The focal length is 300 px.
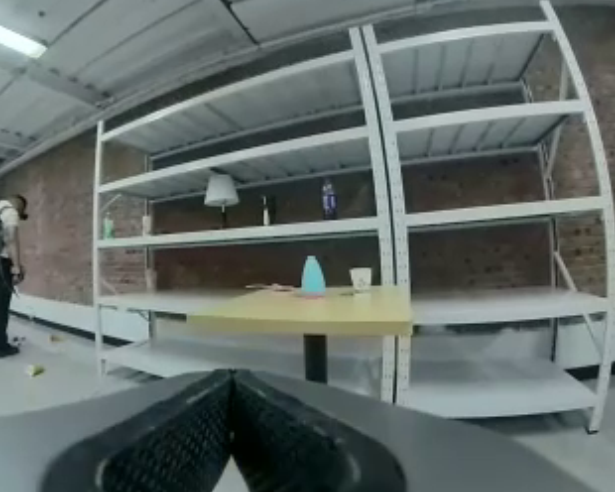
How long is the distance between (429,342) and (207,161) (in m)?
1.727

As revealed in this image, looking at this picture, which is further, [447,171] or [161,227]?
[161,227]

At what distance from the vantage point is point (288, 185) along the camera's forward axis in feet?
7.010

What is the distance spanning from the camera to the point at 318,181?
208.2cm

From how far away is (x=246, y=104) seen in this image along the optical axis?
1.762m

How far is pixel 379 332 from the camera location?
0.689 metres

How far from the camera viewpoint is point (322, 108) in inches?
77.30

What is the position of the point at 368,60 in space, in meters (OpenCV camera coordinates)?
(0.336, -0.909, 1.362)

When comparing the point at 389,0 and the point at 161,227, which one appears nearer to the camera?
the point at 389,0

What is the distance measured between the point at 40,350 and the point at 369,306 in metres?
3.054

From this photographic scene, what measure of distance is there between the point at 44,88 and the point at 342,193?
3090mm

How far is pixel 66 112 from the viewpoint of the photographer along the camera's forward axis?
281.5 cm

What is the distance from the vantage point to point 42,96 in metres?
2.357

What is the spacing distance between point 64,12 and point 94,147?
1.592 m

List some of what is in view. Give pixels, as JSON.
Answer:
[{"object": "distant yellow table", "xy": [260, 306]}]

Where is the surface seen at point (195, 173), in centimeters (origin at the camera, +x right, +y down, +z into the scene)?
(-67.7, -44.6, 170.7)

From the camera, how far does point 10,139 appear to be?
2.912 metres

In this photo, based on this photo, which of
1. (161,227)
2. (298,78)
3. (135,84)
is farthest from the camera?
(135,84)
